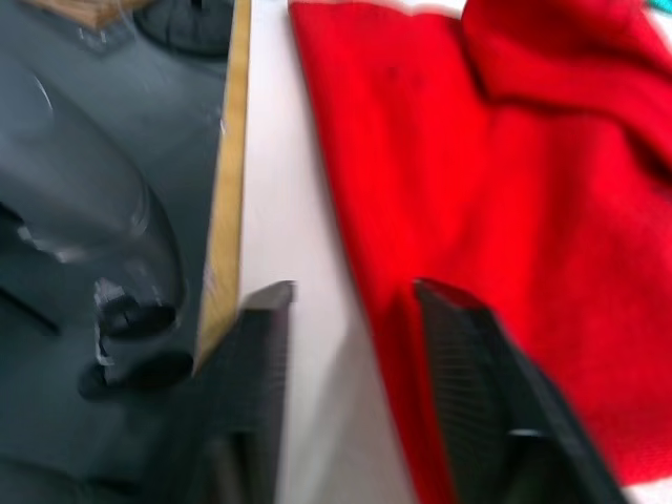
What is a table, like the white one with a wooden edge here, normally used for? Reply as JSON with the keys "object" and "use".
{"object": "table", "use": "holding things at a handy height for work or meals"}
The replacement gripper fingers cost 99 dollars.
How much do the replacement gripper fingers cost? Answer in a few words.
99 dollars
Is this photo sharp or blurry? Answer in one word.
Blurry
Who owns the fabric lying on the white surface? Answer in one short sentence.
The photo doesn't show who owns it, so I can't tell.
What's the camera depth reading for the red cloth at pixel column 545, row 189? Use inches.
5.5 in
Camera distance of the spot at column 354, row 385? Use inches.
4.0 in
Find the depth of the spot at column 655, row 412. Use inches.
3.8 in
